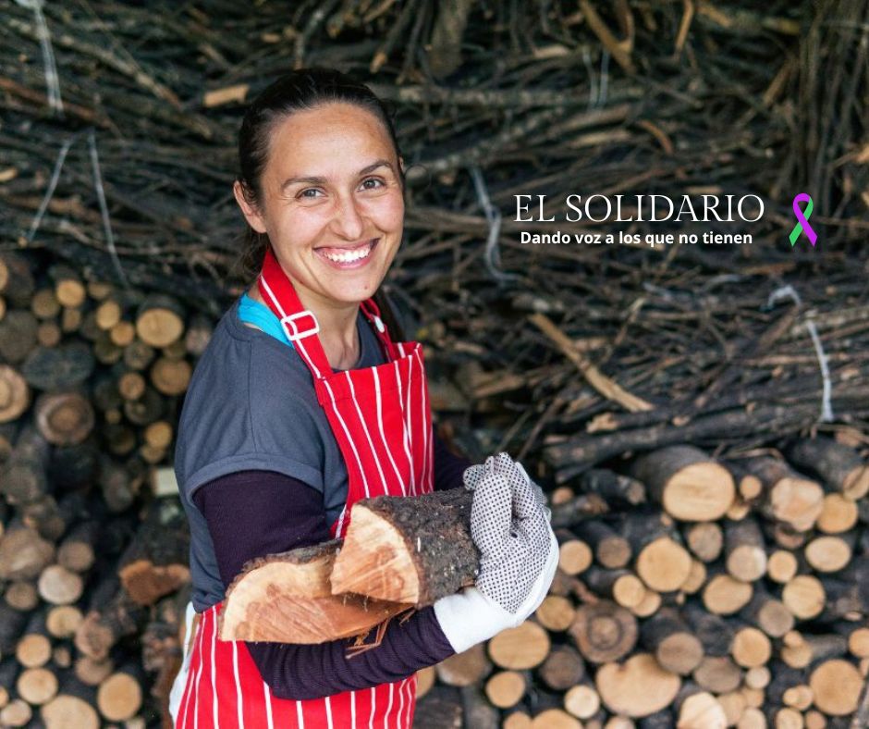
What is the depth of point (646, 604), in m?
2.609
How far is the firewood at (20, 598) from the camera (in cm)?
272.4
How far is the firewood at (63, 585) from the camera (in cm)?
271.7
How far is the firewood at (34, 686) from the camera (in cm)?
268.2
